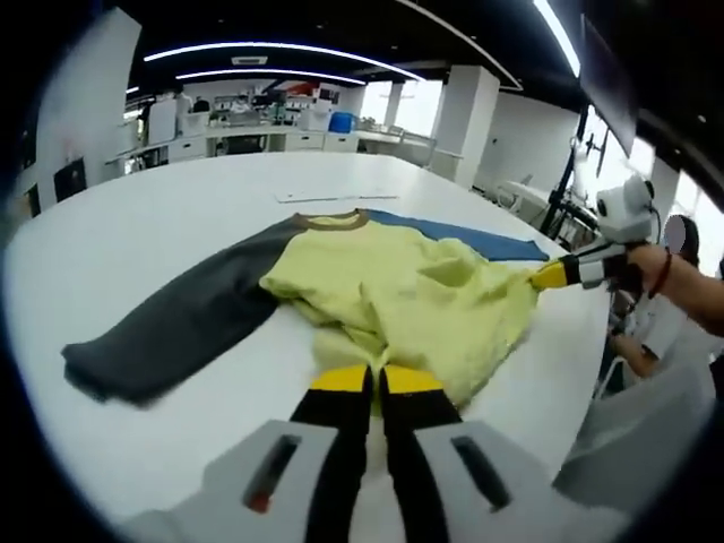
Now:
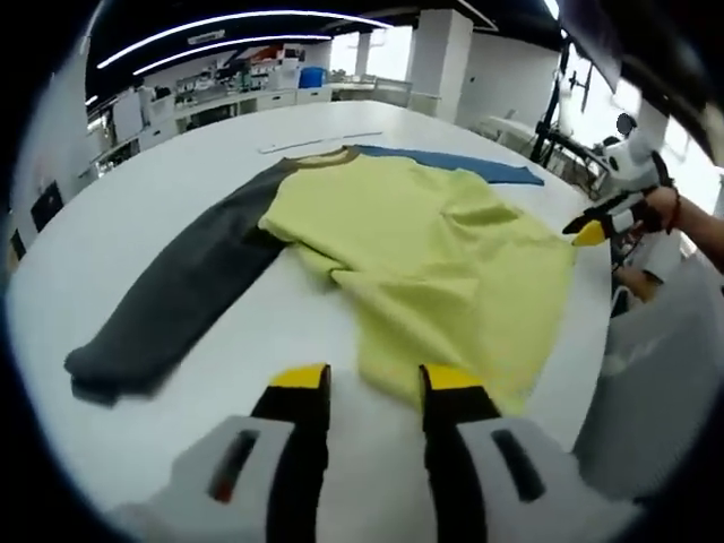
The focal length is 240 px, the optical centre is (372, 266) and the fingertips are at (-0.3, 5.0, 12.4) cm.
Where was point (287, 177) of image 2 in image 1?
[296, 236]
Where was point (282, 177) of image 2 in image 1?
[291, 234]
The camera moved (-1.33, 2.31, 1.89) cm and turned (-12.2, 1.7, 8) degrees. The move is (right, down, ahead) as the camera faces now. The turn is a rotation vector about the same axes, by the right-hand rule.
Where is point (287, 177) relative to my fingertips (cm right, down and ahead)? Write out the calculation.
In image 1: (296, 236)
Lens distortion: too large to triangulate
Estimated depth: about 29.0 cm
Right of the camera: about -11.3 cm
Down from the camera: about -12.0 cm
From the fingertips = (right, down, depth) - fingertips = (-11.3, -12.0, 29.0) - (-0.3, 5.0, 12.4) = (-11.0, -17.0, 16.6) cm
Would the fingertips close on that exact spot? no
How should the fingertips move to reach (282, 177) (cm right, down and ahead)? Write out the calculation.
In image 1: (291, 234)
Lens distortion: too large to triangulate
Estimated depth: about 29.3 cm
Right of the camera: about -12.3 cm
Down from the camera: about -12.2 cm
From the fingertips = (right, down, depth) - fingertips = (-12.3, -12.2, 29.3) - (-0.3, 5.0, 12.4) = (-12.0, -17.2, 16.9) cm
Would the fingertips close on that exact spot? no
